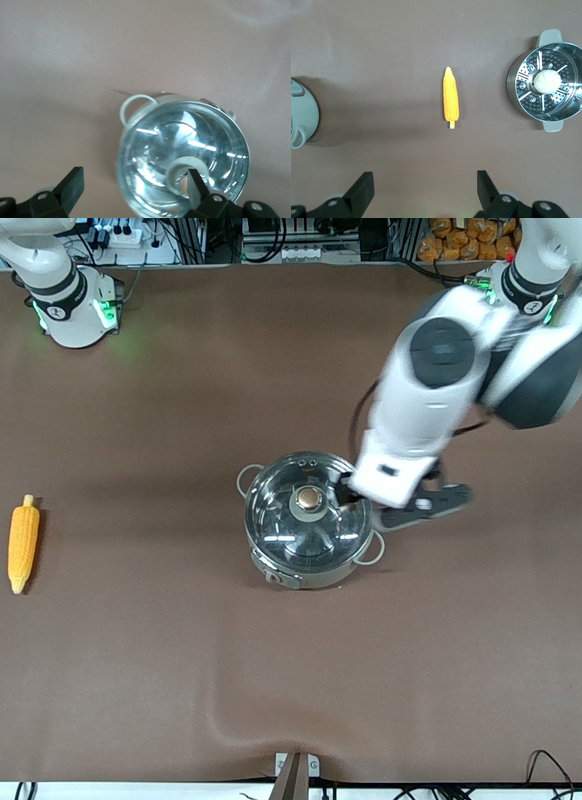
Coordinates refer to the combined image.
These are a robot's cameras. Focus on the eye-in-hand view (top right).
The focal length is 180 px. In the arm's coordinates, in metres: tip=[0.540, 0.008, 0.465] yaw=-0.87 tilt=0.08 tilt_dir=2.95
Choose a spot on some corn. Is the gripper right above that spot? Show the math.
Corn: at (450, 98)
Where the gripper would land: (441, 104)
Gap right in the image ≈ 0.032 m
Gap up in the image ≈ 0.028 m
Image right, in the arm's axes = (cos(yaw), sin(yaw)) = (cos(-0.87), sin(-0.87)) = (0.645, -0.764)
Image up, in the arm's axes = (-sin(yaw), cos(yaw)) = (0.764, 0.645)
Move = gap right × image right + gap up × image up = 0.032 × (0.645, -0.764) + 0.028 × (0.764, 0.645) = (0.042, -0.006) m
Target = tip + move = (0.540, 0.008) + (0.042, -0.006) = (0.582, 0.002) m
Distance to move = √(0.042² + (-0.006)²) = 0.042 m
Lined up (within 0.02 m)? 0.042 ≥ 0.02, so no
